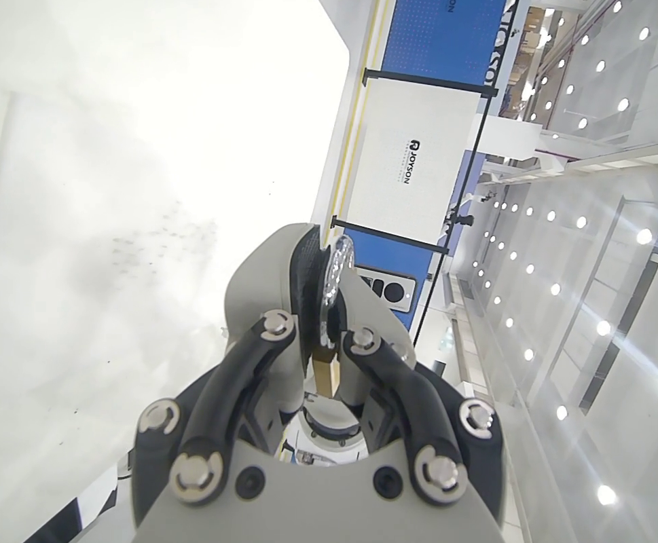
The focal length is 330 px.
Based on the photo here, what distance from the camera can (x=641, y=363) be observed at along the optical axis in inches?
152.20

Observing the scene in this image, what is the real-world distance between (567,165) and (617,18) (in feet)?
7.45

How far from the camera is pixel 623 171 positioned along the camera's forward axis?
177.65 inches

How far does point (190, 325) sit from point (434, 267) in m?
3.15

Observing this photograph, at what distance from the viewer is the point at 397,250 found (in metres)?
3.23

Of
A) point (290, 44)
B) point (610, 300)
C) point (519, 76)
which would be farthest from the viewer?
point (519, 76)

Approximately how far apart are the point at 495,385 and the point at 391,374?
730.3 centimetres

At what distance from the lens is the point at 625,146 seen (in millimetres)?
4177

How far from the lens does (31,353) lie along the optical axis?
0.23m

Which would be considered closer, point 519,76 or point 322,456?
point 322,456

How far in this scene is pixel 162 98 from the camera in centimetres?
25.8

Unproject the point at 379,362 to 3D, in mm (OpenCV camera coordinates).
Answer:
(13, 23, 84)

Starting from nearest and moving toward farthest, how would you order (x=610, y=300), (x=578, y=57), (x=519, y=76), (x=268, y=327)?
(x=268, y=327) < (x=610, y=300) < (x=578, y=57) < (x=519, y=76)

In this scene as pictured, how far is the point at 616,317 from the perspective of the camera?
4311mm

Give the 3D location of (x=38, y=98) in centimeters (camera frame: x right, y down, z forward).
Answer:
(-17.1, -10.2, 17.6)

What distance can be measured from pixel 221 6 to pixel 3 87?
203 mm

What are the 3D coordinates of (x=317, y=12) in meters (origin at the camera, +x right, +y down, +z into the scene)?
(-0.017, -0.372, 0.442)

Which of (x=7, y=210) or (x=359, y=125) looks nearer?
(x=7, y=210)

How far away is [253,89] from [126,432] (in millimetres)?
420

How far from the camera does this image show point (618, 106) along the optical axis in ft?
14.25

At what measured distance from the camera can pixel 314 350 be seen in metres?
0.12

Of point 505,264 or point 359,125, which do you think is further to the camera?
point 505,264

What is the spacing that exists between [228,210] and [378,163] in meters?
2.87
